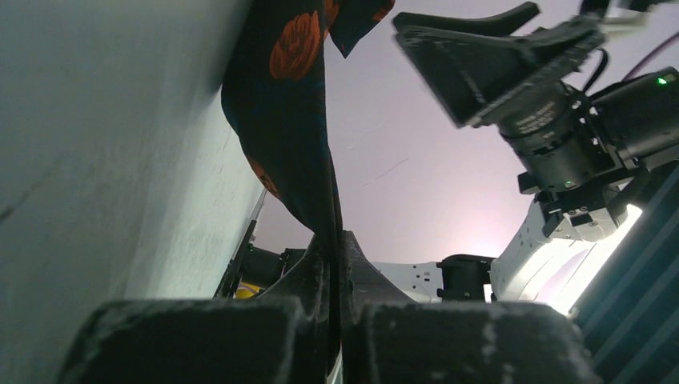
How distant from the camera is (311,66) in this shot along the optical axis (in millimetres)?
118

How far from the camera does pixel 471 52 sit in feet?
0.761

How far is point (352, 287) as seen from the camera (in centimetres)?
8.1

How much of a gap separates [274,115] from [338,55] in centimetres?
68.1

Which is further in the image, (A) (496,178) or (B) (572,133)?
(A) (496,178)

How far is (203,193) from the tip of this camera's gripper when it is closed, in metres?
0.075

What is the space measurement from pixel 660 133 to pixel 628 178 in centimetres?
4.6

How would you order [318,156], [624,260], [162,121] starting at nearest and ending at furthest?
[162,121]
[318,156]
[624,260]

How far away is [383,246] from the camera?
93.5cm

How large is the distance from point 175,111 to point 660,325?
2.312 metres

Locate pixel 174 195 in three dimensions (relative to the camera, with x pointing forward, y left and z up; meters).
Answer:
(0.126, 0.062, -0.001)

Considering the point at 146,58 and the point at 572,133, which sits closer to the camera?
the point at 146,58

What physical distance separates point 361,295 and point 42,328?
0.064 m

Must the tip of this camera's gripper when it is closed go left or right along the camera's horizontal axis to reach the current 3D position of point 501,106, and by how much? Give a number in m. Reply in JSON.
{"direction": "right", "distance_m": 0.117}

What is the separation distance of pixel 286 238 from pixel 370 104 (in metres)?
0.411

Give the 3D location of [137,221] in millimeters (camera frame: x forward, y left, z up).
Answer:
(98, 59, -8)

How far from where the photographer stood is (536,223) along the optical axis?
1.227ft

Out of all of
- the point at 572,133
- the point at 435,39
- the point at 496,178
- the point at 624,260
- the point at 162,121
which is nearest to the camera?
the point at 162,121

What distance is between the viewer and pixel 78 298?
77 mm

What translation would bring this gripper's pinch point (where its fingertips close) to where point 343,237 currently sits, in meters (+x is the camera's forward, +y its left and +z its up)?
(-0.027, -0.003, 0.002)

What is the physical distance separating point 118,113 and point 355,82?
744 millimetres

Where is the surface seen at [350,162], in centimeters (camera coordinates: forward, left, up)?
(84.5, -2.0, 7.4)

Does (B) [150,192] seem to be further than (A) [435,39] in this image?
No

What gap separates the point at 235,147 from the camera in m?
0.228

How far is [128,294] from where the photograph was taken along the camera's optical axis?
110mm

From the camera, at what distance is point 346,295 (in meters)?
0.077

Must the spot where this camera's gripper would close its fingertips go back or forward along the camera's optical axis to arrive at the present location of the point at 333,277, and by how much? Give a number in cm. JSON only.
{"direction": "back", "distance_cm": 5.6}
